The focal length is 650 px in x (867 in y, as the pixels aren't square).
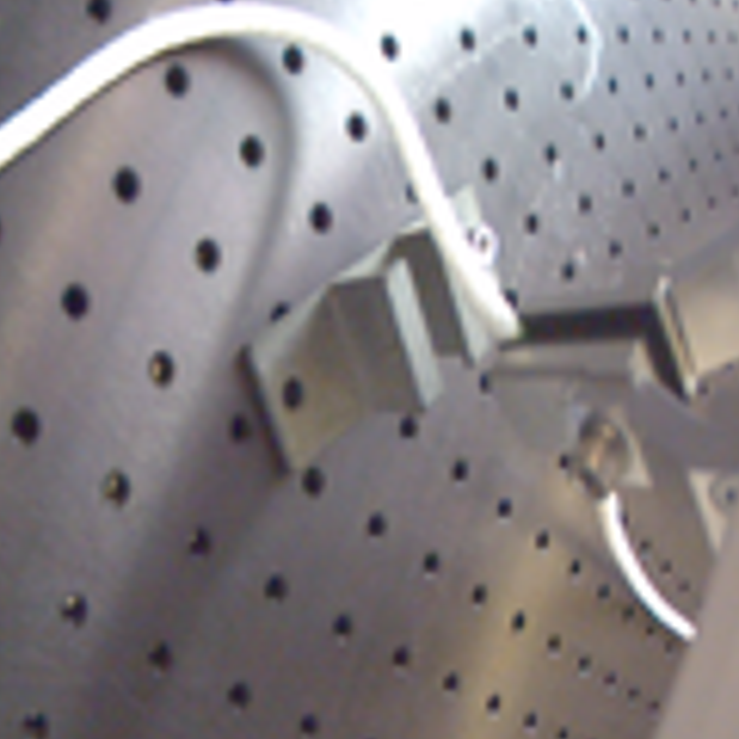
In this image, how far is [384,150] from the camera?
7.47 inches

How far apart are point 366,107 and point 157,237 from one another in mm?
70

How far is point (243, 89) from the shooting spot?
163 mm

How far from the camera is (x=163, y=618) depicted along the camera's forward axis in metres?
0.154

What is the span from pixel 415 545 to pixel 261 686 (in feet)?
0.194

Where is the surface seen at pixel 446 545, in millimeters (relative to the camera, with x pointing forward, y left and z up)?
(208, -25, -43)

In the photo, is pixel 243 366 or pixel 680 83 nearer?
pixel 243 366

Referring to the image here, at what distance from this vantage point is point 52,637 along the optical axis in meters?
0.138

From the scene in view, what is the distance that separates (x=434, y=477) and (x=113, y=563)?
10.1 centimetres

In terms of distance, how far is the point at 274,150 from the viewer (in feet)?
0.553

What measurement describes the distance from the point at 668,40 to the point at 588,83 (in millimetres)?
85

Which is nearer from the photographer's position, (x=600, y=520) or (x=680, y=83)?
(x=600, y=520)

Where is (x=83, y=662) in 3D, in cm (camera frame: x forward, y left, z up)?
(14.2, 7.0, -5.4)

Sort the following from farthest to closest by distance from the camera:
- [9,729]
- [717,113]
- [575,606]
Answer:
[717,113], [575,606], [9,729]

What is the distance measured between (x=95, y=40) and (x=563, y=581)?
0.217 m

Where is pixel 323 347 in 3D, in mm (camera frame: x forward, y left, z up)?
(175, 12, 4)

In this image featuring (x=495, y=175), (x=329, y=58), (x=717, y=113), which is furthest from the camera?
(x=717, y=113)

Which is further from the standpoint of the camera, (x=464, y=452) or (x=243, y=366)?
(x=464, y=452)

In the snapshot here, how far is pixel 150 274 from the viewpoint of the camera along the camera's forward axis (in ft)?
0.494

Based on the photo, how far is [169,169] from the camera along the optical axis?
15.2cm

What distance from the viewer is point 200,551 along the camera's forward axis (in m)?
0.164

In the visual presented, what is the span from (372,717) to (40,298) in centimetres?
13.4

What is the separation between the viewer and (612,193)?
0.259 m
